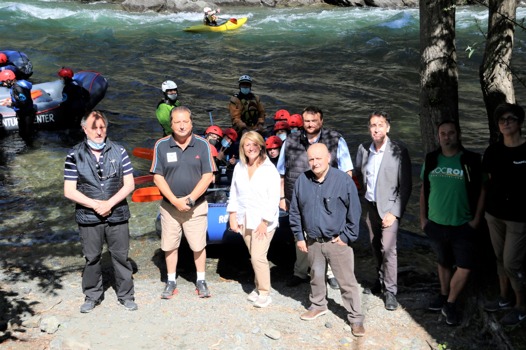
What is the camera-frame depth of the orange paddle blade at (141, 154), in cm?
762.5
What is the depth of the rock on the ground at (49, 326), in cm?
411.3
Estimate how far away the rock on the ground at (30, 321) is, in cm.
414.5
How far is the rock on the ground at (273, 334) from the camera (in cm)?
414.5
